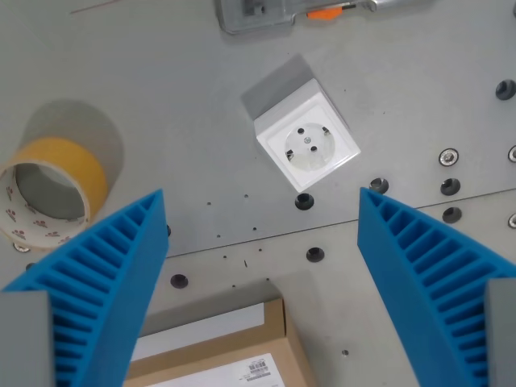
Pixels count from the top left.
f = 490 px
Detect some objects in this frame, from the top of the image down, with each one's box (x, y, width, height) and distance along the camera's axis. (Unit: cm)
- white power socket: [254, 79, 106, 113], 39.7 cm
- yellow tape roll: [0, 138, 108, 112], 43.1 cm
- metal screw: [439, 148, 20, 19], 44.6 cm
- cardboard box: [124, 299, 192, 88], 45.3 cm

